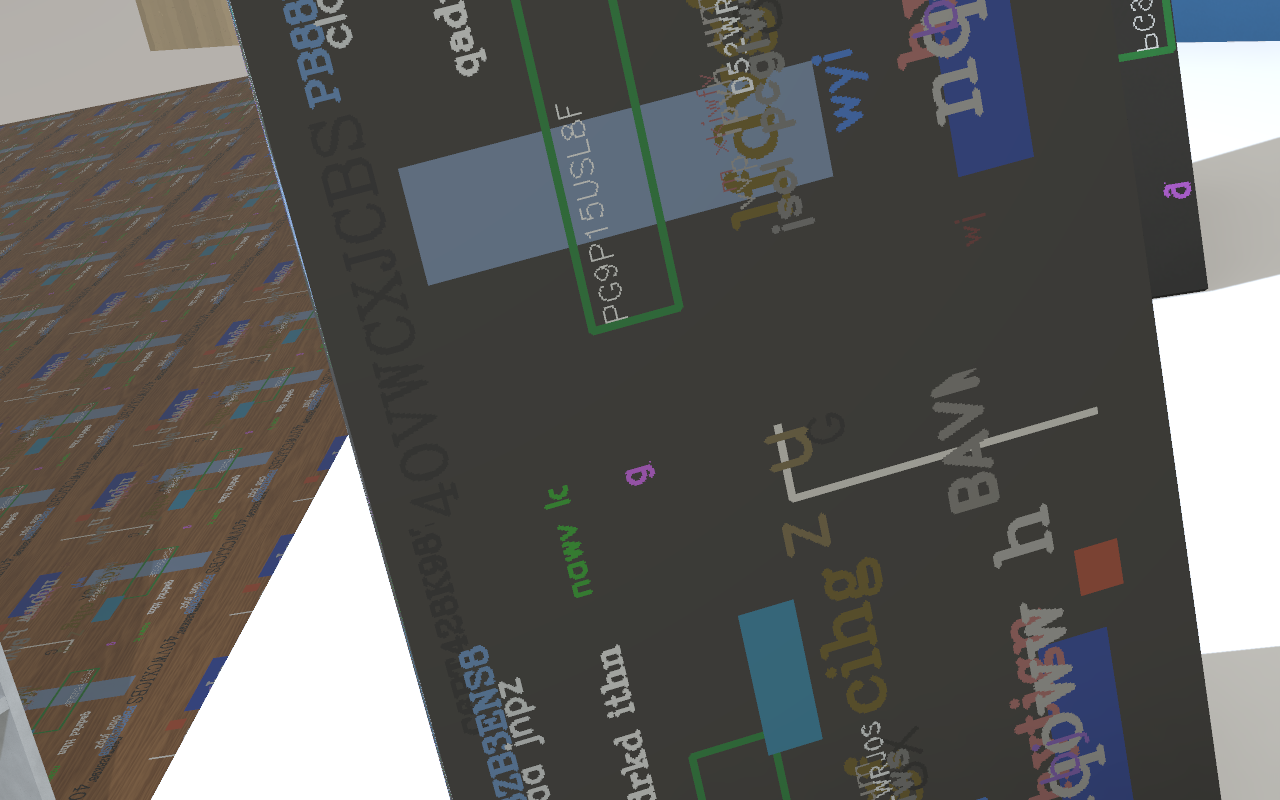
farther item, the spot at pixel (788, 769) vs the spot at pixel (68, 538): The spot at pixel (68, 538).
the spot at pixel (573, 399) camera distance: 253 mm.
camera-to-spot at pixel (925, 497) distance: 267 mm.
